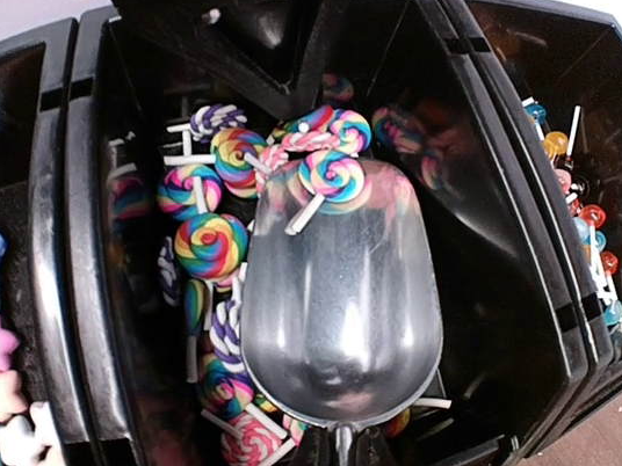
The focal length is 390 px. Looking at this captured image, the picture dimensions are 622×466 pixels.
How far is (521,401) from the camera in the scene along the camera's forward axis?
0.348 feet

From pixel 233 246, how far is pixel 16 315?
12.2 cm

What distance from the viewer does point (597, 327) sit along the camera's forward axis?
3.46 inches

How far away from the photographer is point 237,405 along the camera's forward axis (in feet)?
0.43

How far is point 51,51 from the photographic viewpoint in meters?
0.10

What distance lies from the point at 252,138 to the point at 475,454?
146 millimetres

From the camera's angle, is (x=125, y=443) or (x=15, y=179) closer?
(x=125, y=443)

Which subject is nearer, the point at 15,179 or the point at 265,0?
the point at 265,0

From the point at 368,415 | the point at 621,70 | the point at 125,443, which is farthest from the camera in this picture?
the point at 621,70

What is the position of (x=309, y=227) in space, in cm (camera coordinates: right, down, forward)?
(0.0, -0.2, 11.4)

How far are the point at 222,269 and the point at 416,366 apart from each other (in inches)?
3.04

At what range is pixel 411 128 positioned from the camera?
0.14 meters

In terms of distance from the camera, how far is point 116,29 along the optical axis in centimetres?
11.0

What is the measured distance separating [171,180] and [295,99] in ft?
0.20

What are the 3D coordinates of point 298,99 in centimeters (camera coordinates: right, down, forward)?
(-0.5, -4.9, 13.8)

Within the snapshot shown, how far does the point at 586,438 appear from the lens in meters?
0.21

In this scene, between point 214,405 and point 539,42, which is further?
point 539,42

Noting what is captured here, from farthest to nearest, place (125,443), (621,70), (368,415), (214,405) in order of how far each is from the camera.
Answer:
(621,70) → (214,405) → (368,415) → (125,443)

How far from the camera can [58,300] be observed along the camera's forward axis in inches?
3.06

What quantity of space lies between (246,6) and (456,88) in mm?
69

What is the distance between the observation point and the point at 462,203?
0.12 m

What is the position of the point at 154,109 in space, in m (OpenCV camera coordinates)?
(-0.066, -0.051, 0.150)
